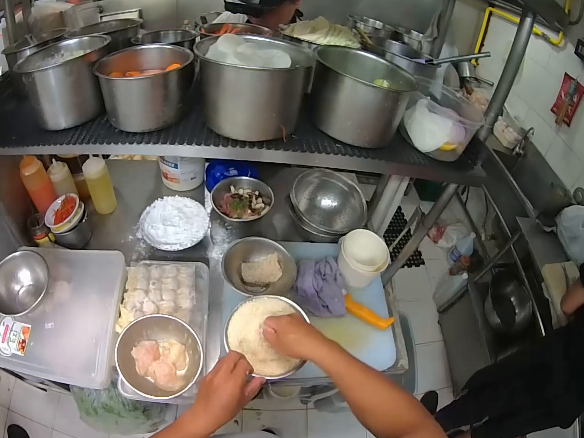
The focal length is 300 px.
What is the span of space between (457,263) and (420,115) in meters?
1.823

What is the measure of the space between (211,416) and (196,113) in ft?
1.431

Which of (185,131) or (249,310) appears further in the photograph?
(249,310)

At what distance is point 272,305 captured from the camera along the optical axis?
1.752 feet

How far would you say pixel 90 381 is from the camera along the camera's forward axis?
0.403 m

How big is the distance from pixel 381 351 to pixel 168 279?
49.8cm

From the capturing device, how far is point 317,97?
402 millimetres

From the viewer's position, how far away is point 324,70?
0.372m

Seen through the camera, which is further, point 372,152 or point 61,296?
point 61,296

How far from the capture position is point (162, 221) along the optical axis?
28.16 inches

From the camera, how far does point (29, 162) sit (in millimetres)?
532

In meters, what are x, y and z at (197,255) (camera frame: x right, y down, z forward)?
(-0.236, 0.094, 0.734)

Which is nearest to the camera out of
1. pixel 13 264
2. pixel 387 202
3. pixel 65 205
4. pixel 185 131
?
pixel 185 131

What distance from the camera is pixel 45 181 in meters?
0.594

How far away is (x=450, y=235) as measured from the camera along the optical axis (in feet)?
6.683

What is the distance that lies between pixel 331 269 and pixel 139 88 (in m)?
0.552

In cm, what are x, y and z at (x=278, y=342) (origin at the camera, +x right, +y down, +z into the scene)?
(-1.6, 19.6, 45.2)

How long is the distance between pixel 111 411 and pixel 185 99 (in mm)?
967

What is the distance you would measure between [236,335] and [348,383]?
0.683 feet

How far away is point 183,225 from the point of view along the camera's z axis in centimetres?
71.4

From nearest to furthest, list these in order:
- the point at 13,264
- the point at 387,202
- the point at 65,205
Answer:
the point at 13,264, the point at 65,205, the point at 387,202

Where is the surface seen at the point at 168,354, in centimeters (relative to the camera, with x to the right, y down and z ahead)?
(-21.7, 25.4, 48.1)

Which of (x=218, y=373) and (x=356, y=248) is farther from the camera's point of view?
(x=356, y=248)
